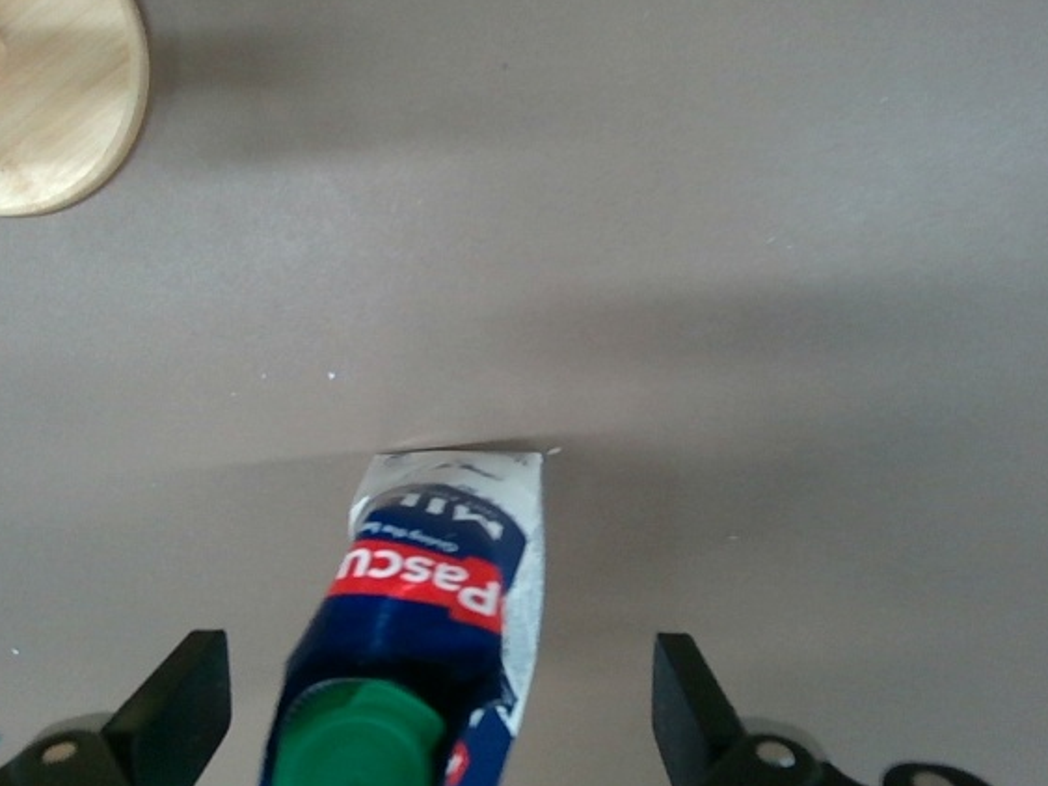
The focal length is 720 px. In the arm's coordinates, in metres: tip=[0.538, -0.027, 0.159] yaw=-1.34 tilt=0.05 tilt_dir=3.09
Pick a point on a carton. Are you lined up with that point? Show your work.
Carton: pixel (443, 563)
Spot straight below the gripper: (440, 675)
Offset right in the picture ≈ 0.001 m
Offset up in the picture ≈ 0.025 m
Picture right, in the arm's axes = (cos(yaw), sin(yaw)) = (cos(-1.34), sin(-1.34)) = (0.229, -0.973)
Picture up, in the arm's axes = (-sin(yaw), cos(yaw)) = (0.973, 0.229)
Move = offset right * picture right + offset up * picture up = 0.001 * (0.229, -0.973) + 0.025 * (0.973, 0.229) = (0.025, 0.005) m
New position = tip + move = (0.538, -0.027) + (0.025, 0.005) = (0.563, -0.022) m
Distance to move = sqrt(0.025^2 + 0.005^2) = 0.025 m
Lined up (within 0.02 m)? 0.025 >= 0.02, so no
